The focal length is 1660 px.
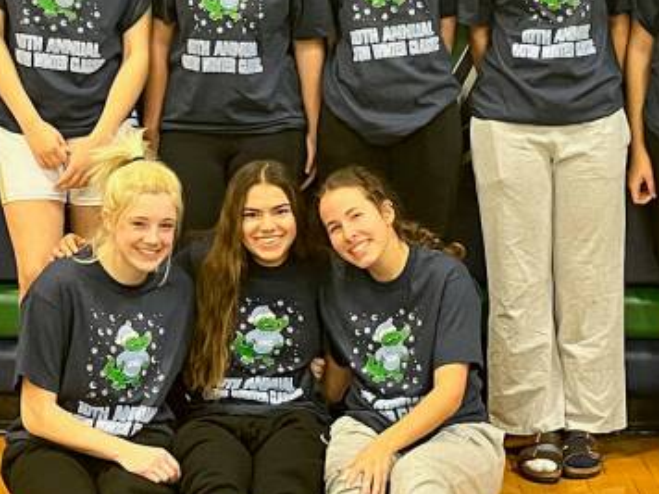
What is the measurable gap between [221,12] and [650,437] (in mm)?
1439

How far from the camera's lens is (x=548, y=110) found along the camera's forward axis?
3571 millimetres

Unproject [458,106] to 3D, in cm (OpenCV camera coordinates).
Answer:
(28, -31, 364)

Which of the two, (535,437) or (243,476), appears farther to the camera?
(535,437)

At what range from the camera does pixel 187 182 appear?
3.62 m

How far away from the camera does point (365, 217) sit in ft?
10.6

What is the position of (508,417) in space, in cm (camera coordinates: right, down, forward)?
(40, 38, 369)

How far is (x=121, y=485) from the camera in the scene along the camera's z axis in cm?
305

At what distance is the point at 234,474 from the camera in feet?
10.2

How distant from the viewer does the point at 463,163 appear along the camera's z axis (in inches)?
151

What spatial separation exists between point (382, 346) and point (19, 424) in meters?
0.73

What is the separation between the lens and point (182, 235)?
3.55m

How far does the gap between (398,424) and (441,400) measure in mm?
97

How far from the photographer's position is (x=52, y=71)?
3592 mm

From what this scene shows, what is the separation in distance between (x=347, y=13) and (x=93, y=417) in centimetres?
104

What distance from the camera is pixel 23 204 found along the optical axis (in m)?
3.60

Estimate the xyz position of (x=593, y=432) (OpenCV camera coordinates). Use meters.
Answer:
(0.59, 0.41, 3.69)

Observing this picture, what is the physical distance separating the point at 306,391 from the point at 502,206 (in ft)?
2.00

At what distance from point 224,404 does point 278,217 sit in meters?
0.40
